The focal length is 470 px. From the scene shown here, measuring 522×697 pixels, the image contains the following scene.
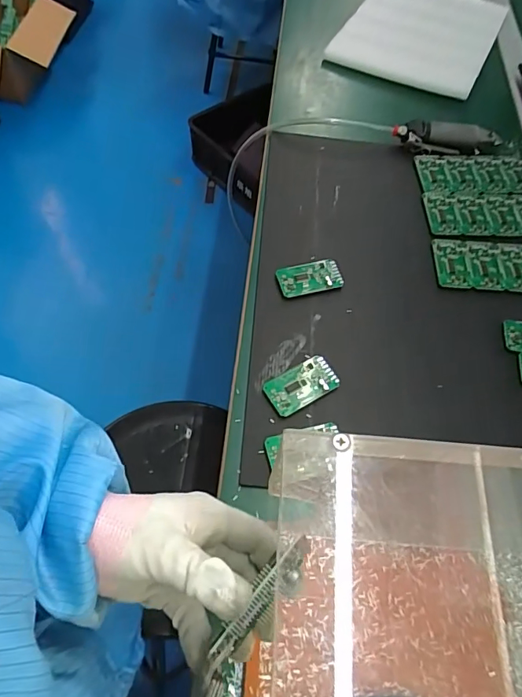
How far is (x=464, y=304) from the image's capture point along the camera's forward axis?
569 millimetres

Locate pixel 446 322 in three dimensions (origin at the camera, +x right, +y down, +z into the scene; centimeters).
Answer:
(21.9, -3.1, 55.5)

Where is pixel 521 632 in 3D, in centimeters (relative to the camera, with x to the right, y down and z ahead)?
(22.0, 24.0, 39.7)

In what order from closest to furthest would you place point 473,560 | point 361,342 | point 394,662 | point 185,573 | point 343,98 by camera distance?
point 185,573
point 394,662
point 473,560
point 361,342
point 343,98

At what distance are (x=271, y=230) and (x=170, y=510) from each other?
1.381ft

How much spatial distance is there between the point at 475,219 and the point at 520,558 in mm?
427

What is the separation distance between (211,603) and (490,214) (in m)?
0.61

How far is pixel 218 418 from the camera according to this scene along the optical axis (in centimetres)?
71.9

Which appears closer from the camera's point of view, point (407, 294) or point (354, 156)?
point (407, 294)

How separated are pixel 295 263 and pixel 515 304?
0.885 ft

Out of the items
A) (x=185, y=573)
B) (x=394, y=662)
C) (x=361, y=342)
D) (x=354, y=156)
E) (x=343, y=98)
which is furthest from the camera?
(x=343, y=98)

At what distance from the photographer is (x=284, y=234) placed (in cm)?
59.7

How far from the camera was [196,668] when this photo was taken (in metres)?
0.25

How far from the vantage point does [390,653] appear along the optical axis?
0.38 metres

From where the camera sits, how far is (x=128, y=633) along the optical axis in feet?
1.32

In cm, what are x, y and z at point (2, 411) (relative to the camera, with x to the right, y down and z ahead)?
(-14.8, 3.6, 27.1)

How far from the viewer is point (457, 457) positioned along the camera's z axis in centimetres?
20.6

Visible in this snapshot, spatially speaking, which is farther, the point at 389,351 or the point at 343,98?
the point at 343,98

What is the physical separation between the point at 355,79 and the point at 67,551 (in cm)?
86.7

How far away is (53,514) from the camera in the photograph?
240 millimetres

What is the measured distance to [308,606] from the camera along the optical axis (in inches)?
15.55

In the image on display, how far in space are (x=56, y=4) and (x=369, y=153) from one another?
188.0cm

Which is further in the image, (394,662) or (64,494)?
(394,662)
